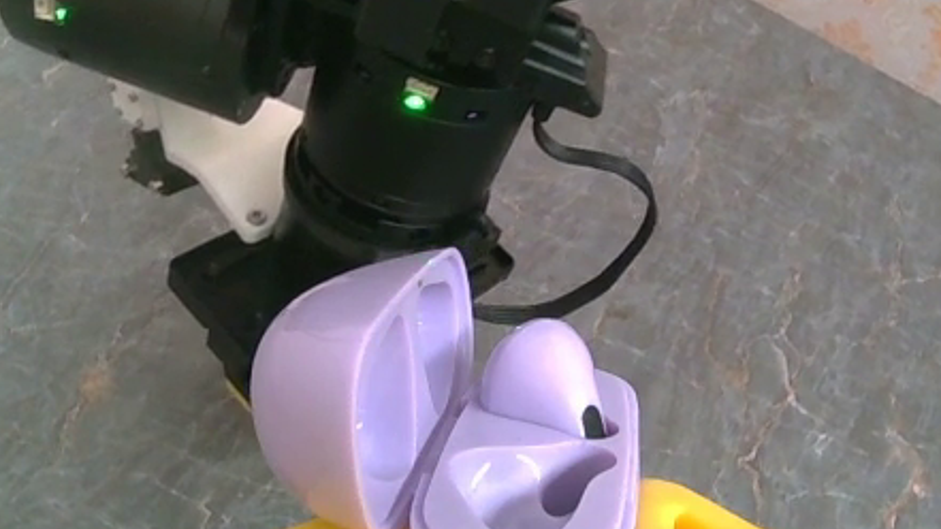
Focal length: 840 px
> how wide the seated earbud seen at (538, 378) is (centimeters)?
1.2 cm
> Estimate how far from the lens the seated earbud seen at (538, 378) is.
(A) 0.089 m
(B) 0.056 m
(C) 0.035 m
(A) 0.089 m
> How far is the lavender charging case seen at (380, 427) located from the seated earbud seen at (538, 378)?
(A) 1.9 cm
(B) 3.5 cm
(A) 1.9 cm
